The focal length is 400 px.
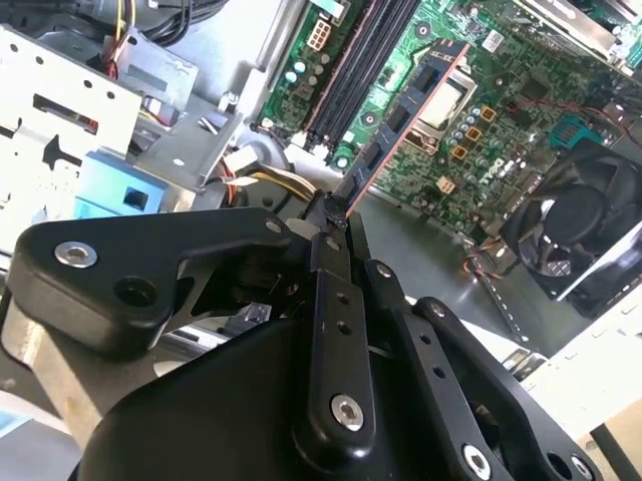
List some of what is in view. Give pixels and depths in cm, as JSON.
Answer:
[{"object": "motherboard", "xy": [502, 111], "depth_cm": 32.9}]

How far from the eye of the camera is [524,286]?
311 millimetres

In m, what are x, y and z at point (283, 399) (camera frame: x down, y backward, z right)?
(0.028, -0.069, -0.006)

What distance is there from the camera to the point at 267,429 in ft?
0.20

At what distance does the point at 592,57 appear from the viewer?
0.810 feet

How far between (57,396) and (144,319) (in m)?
0.02

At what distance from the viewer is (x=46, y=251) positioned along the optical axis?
67 mm

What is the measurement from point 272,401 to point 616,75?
309mm

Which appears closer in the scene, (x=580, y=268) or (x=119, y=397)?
(x=119, y=397)

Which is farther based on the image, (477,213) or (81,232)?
(477,213)

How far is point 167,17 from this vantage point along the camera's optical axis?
30.1 centimetres

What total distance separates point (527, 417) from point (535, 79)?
12.34 inches

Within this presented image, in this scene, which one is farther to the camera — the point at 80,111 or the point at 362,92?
the point at 362,92

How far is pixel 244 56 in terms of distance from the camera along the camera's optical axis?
0.32m

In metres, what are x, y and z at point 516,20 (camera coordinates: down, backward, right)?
(-0.144, -0.257, 0.129)

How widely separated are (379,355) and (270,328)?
26 millimetres

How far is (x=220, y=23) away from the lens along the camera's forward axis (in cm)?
30.7

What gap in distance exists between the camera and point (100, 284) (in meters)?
0.07
